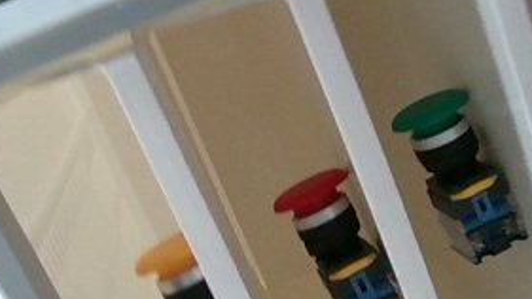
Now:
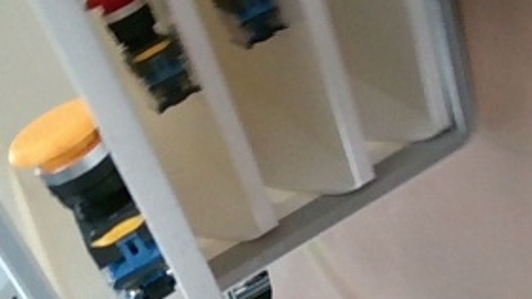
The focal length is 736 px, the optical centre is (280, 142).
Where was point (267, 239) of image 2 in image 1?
out of view
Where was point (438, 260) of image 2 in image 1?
out of view
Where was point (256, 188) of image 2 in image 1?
out of view
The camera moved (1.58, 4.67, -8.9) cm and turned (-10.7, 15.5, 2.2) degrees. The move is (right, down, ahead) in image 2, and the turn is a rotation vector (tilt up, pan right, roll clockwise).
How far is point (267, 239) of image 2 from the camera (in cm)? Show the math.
In image 1: out of view, so can't triangulate
Depth by eye ≈ 45.2 cm
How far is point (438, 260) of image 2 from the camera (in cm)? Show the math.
In image 1: out of view, so can't triangulate
Depth by eye ≈ 64.6 cm
